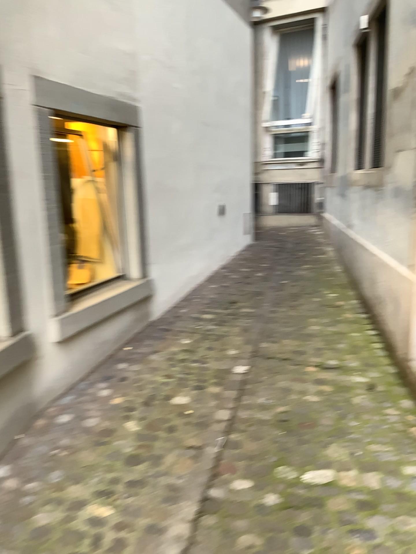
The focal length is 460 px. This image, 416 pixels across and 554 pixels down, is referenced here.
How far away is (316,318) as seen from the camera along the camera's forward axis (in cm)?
384

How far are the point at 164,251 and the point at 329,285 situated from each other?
1.70 meters

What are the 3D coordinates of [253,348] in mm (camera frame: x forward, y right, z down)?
(3309, 332, 555)

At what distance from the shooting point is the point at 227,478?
2041mm

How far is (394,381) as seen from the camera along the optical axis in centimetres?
279

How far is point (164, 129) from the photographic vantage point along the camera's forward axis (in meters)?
4.13

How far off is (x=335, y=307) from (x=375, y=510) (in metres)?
2.36

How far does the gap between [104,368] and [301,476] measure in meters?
1.51

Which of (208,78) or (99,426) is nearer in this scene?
(99,426)

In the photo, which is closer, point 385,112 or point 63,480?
point 63,480

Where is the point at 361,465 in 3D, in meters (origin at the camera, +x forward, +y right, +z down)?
(2.09, 0.70, 0.88)

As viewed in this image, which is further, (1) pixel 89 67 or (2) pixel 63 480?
(1) pixel 89 67

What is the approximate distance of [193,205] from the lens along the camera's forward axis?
4836 mm

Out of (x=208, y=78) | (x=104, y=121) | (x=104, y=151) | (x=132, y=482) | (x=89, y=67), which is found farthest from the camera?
(x=208, y=78)

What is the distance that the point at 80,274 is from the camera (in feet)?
11.8

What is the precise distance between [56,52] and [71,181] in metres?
1.15

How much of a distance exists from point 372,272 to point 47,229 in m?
2.17

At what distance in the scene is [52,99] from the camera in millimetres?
2613

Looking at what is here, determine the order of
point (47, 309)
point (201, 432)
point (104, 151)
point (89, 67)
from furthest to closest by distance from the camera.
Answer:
point (104, 151), point (89, 67), point (47, 309), point (201, 432)

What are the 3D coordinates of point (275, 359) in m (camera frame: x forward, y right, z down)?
(3.13, 0.46, 0.60)

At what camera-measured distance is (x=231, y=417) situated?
249cm

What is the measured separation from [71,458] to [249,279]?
305cm

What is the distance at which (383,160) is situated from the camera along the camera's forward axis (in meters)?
3.06
